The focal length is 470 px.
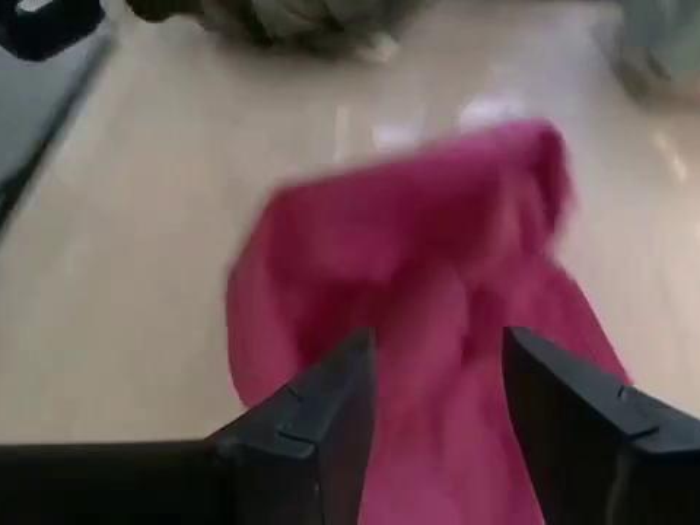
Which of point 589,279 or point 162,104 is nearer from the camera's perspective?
point 589,279

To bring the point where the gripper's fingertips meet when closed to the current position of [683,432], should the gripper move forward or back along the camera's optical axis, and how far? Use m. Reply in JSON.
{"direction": "back", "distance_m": 0.052}

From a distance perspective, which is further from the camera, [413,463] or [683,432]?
[413,463]

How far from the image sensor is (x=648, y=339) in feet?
0.927

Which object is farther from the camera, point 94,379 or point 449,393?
point 94,379

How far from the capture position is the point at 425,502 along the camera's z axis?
0.750 feet

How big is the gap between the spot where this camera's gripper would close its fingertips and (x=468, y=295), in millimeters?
182

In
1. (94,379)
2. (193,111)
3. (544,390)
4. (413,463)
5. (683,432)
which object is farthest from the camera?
(193,111)

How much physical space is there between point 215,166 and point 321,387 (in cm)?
33.7

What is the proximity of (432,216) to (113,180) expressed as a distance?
248mm

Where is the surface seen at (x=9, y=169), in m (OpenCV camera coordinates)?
(-0.260, -0.071, 0.388)

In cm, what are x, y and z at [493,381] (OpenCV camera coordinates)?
(8.2, 6.8, 26.1)

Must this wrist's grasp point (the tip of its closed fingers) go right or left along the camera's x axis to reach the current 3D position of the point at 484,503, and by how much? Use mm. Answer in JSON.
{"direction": "right", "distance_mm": 46}

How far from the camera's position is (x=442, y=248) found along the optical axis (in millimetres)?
290

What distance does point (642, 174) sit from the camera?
1.172ft

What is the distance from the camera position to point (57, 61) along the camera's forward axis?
18.20 inches

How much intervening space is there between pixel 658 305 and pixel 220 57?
0.428 m

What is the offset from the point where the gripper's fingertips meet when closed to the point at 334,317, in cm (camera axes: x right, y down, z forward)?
(-3.0, 1.3, 17.1)

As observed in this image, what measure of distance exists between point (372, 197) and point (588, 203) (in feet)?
0.574

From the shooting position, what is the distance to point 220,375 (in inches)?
11.34

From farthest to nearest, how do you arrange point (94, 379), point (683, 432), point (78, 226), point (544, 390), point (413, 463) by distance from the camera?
point (78, 226)
point (94, 379)
point (413, 463)
point (544, 390)
point (683, 432)

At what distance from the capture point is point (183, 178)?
0.376 metres

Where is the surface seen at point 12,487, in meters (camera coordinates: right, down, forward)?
(-0.025, 0.017, 0.038)

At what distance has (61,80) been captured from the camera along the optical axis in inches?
17.56

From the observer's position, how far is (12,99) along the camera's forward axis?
0.434m

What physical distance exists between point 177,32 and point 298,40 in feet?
0.436

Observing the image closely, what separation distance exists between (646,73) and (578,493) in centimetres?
44.0
